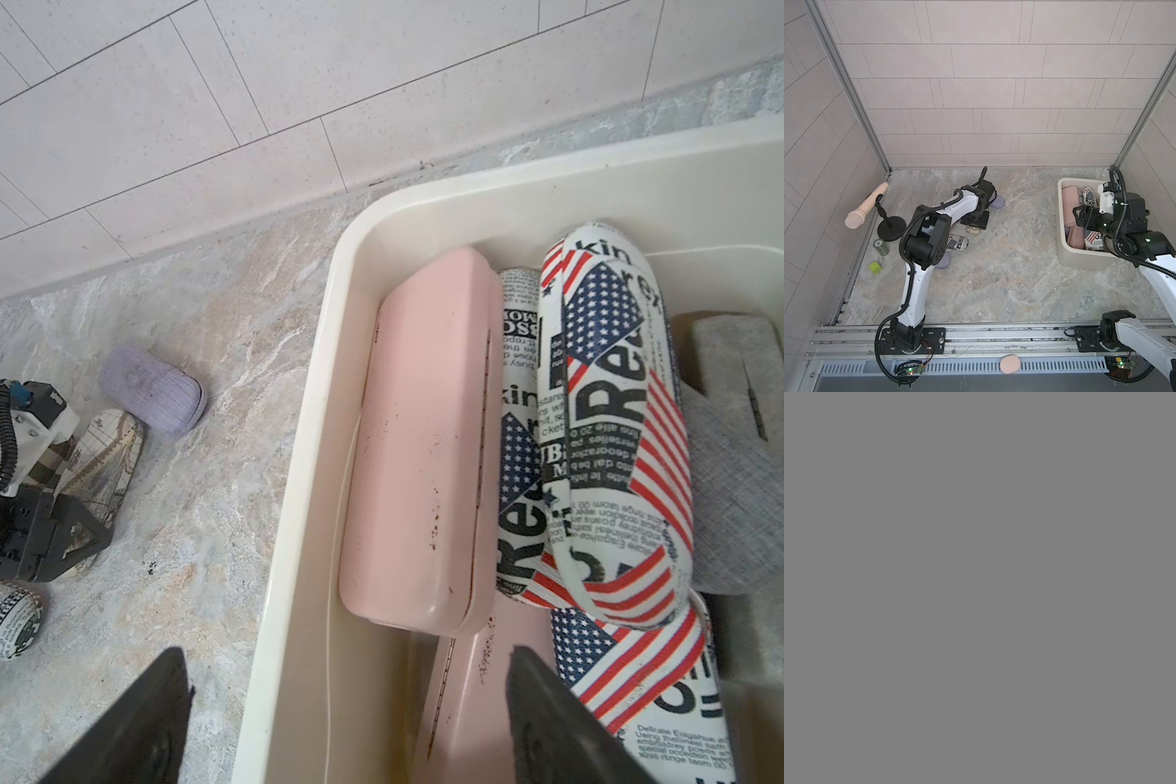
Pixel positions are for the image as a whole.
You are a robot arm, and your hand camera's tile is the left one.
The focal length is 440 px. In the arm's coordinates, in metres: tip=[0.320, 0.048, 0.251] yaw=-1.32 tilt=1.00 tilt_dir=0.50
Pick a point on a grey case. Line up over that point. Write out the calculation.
Grey case: at (750, 475)
Going straight down, the gripper lands at: (450, 667)
Offset right in the image ≈ 0.129 m
Offset up in the image ≈ 0.063 m
Image right, in the arm's axes = (cos(yaw), sin(yaw)) = (cos(-1.32), sin(-1.32)) = (0.248, -0.969)
Image up, in the arm's axes = (-sin(yaw), cos(yaw)) = (0.969, 0.248)
Move = offset right · image right + offset up · image up = 0.129 · (0.248, -0.969) + 0.063 · (0.969, 0.248) = (0.093, -0.109) m
New position = tip + move = (0.320, 0.048) + (0.093, -0.109) = (0.413, -0.061) m
Distance to move = √(0.093² + (-0.109)²) = 0.143 m
Lined up to begin with (within 0.02 m)? 0.143 ≥ 0.02, so no
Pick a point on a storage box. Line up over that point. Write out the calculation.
Storage box: at (296, 475)
Going straight down, the gripper lands at: (450, 667)
Offset right in the image ≈ -0.046 m
Offset up in the image ≈ 0.069 m
Image right, in the arm's axes = (cos(yaw), sin(yaw)) = (cos(-1.32), sin(-1.32)) = (0.248, -0.969)
Image up, in the arm's axes = (-sin(yaw), cos(yaw)) = (0.969, 0.248)
Move = offset right · image right + offset up · image up = -0.046 · (0.248, -0.969) + 0.069 · (0.969, 0.248) = (0.055, 0.062) m
New position = tip + move = (0.320, 0.048) + (0.055, 0.062) = (0.375, 0.110) m
Distance to move = √(0.055² + 0.062²) = 0.083 m
Lined up to begin with (within 0.02 m)? 0.083 ≥ 0.02, so no
